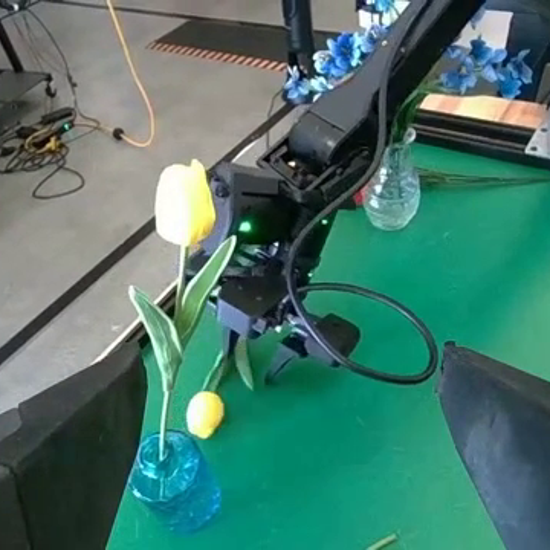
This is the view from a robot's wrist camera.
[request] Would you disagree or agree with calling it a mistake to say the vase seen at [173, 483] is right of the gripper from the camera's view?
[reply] Agree.
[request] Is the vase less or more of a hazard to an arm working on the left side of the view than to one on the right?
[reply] More.
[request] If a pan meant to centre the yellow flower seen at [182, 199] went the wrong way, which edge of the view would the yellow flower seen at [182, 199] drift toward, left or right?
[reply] Left.
